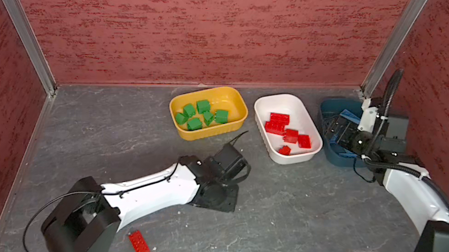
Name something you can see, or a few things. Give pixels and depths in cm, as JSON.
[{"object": "red lego brick long", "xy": [141, 248], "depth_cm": 85.3}]
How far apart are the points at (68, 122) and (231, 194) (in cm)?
65.3
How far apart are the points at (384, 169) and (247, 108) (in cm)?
50.6
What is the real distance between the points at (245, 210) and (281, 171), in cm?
17.1
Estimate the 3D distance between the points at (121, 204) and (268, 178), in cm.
61.0
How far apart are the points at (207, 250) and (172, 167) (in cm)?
36.9
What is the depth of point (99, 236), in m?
0.453
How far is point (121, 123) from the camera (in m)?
1.137
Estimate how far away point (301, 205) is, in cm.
94.7
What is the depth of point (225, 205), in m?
0.777
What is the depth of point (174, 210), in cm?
93.7
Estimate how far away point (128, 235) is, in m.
0.885
